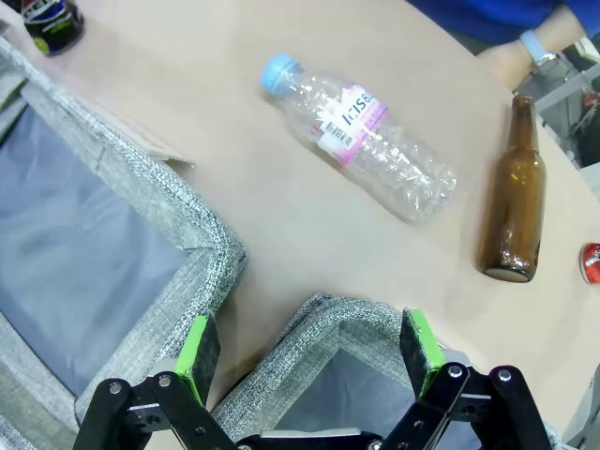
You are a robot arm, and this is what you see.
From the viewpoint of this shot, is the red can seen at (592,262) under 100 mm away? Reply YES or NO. NO
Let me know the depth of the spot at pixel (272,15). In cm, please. 28.8 cm
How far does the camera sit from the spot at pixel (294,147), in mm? 273 mm
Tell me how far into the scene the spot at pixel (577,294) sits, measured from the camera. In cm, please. 30.2 cm
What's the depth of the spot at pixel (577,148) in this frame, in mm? 1361 mm
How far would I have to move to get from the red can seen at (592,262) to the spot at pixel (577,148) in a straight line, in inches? 64.8 in
